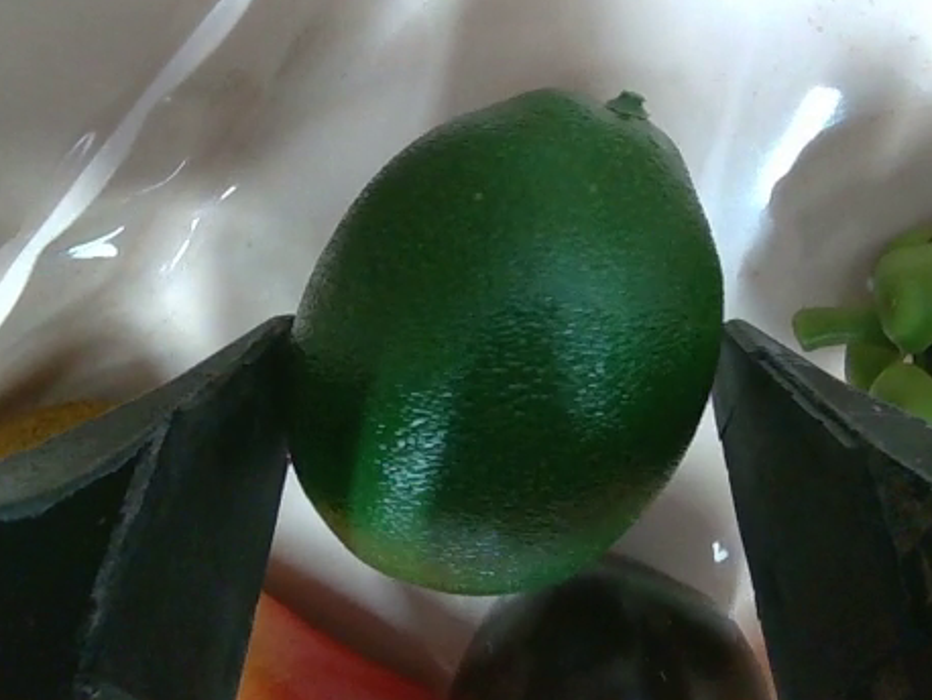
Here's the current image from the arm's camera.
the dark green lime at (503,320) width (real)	7 centimeters
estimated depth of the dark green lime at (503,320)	11 centimeters
